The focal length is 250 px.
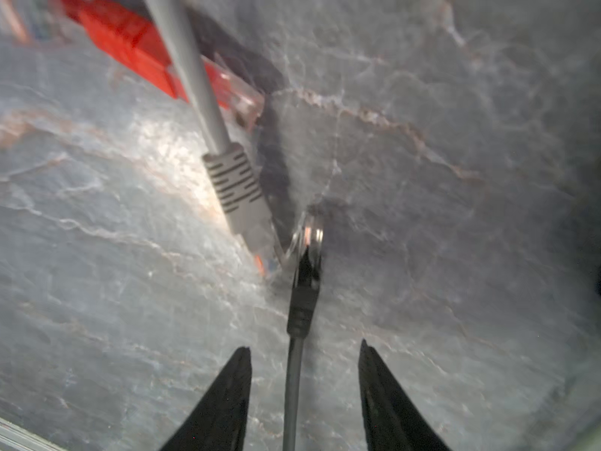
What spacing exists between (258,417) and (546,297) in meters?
0.155

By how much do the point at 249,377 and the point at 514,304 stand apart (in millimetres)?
100

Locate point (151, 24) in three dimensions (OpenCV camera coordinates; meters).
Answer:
(-0.036, -0.046, 0.060)

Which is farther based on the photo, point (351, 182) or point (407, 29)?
point (351, 182)

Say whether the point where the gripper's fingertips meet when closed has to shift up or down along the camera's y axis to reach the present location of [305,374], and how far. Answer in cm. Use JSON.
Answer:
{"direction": "down", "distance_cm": 2.3}

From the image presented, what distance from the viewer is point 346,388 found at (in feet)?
0.427

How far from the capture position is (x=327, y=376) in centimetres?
12.8

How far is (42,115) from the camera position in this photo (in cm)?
8.5

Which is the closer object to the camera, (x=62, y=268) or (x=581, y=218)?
(x=581, y=218)

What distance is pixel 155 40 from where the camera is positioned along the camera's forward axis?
0.060 m

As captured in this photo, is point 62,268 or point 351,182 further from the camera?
point 62,268

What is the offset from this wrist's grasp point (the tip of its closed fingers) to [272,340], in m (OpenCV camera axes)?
(-0.013, 0.003, 0.025)

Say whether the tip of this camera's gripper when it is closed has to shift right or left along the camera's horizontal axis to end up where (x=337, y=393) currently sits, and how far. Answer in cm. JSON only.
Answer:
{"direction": "right", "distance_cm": 1.9}

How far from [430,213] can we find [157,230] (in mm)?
101

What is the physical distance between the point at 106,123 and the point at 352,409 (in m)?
0.163

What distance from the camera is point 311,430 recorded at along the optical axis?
0.154 meters

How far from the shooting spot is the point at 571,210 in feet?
0.243

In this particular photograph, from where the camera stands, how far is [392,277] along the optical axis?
3.72 inches

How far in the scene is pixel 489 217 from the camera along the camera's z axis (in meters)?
0.079

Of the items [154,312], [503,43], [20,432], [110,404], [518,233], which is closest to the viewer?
[503,43]

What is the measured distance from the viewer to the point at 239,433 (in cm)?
8.3

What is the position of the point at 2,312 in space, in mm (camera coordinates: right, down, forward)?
(-165, 45, 144)

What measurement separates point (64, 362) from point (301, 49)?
213mm

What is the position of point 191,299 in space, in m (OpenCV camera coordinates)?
(-0.049, 0.031, 0.116)

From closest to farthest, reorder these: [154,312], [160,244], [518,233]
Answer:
[518,233], [160,244], [154,312]

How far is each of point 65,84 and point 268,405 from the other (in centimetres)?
16.4

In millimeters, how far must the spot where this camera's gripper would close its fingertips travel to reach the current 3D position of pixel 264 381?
55
